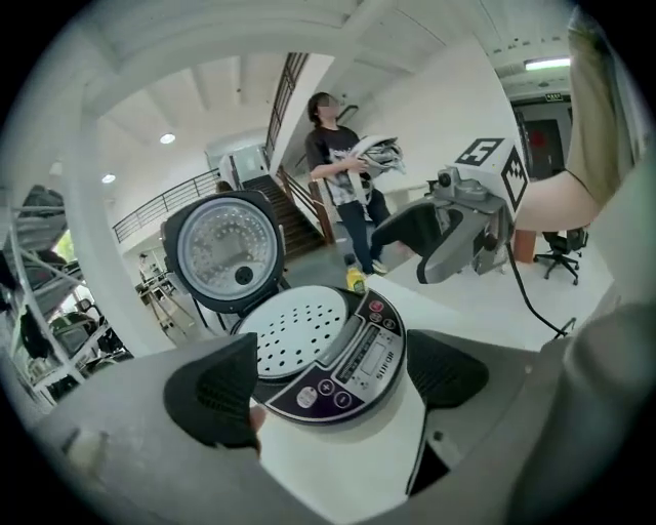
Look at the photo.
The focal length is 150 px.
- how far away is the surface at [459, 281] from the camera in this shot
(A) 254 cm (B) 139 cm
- (B)
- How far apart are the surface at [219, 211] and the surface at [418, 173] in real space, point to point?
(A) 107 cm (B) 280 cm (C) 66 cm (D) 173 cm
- (B)
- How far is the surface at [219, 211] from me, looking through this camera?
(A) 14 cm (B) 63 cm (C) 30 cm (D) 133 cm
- (C)
